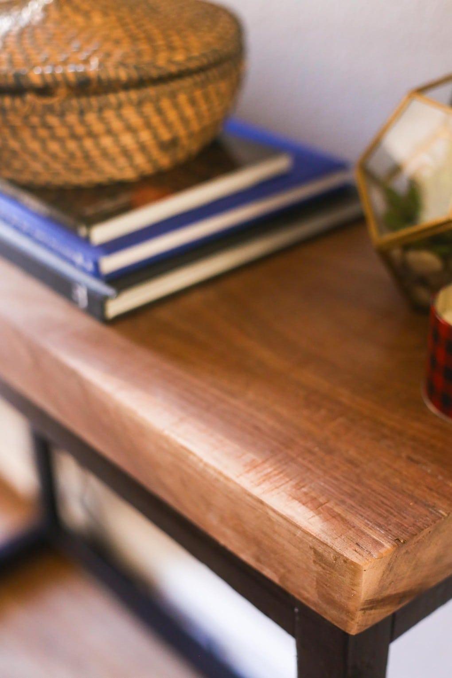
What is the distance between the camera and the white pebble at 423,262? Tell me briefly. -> Somewhere near 84.7 centimeters.
